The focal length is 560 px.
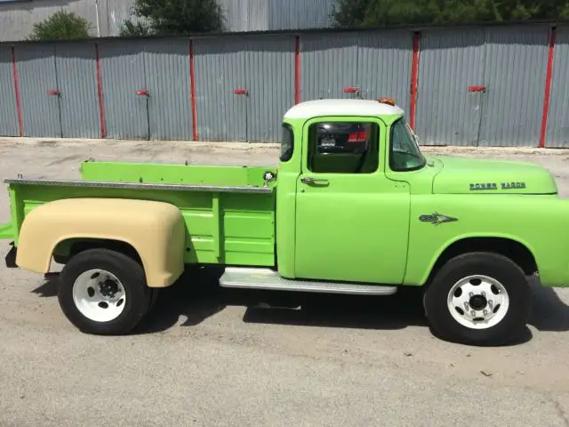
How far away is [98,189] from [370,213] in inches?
101

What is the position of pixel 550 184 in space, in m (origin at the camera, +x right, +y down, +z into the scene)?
(2.36, -0.26, 5.00)

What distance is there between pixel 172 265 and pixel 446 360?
8.19 ft

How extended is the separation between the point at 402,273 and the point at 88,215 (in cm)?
282

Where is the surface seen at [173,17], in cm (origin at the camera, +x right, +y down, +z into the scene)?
(-770, -1364, 3928)

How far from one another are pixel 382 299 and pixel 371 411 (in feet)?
7.01

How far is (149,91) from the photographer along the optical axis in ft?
64.4

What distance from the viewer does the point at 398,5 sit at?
1455 inches

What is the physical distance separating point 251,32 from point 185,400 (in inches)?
622

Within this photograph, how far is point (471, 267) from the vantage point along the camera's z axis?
15.6 feet

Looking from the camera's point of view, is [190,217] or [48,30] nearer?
[190,217]

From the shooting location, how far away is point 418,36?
666 inches

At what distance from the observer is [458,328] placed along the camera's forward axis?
4914 mm

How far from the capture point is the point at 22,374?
14.7ft

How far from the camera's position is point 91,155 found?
1733 cm

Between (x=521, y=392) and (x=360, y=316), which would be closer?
(x=521, y=392)

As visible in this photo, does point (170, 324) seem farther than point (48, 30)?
No

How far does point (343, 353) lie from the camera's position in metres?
4.83

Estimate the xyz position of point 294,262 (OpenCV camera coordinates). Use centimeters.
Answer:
(9, 44, 504)

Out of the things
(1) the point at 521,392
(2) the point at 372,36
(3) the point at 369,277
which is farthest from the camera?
(2) the point at 372,36

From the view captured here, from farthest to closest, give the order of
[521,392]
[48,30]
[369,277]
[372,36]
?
[48,30]
[372,36]
[369,277]
[521,392]

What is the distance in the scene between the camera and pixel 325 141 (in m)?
5.01

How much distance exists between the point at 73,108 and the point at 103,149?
3.09m
